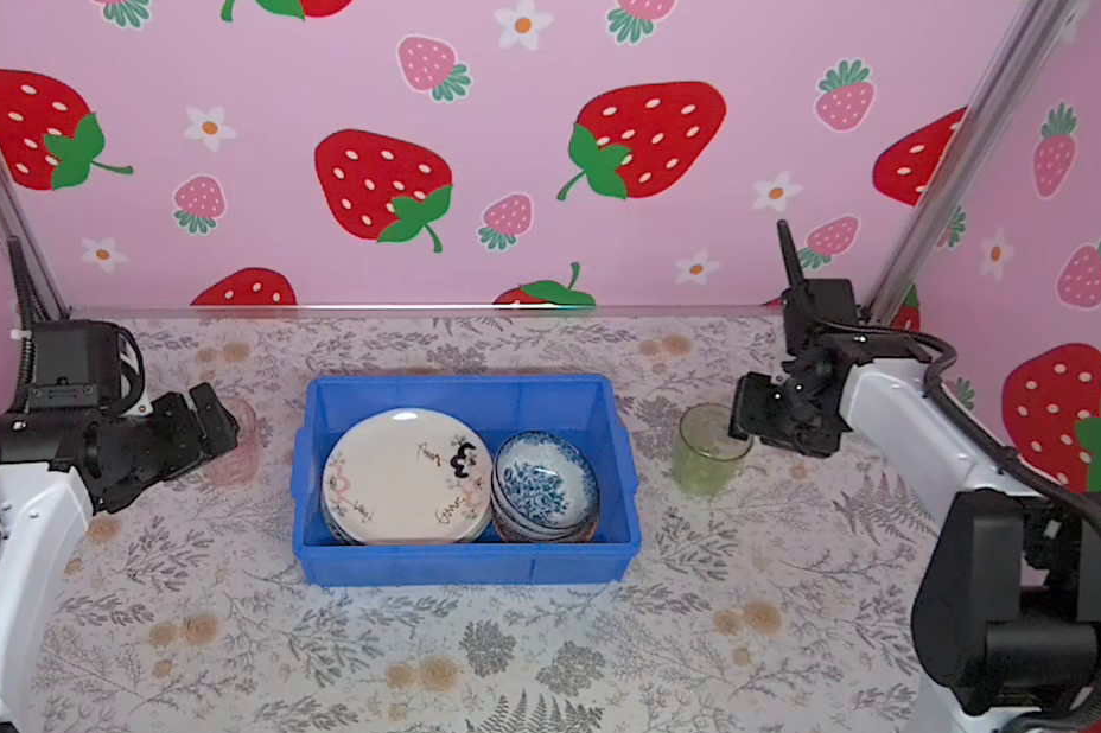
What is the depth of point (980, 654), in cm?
52.0
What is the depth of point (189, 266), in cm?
121.3
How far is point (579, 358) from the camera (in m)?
1.19
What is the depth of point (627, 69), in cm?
99.7
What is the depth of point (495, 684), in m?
0.90
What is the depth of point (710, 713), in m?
0.88
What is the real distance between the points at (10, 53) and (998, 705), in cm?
110.4
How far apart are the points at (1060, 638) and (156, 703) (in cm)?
77.3
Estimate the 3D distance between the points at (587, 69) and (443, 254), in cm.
31.7
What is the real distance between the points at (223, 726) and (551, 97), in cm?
78.7
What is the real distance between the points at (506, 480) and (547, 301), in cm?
41.5
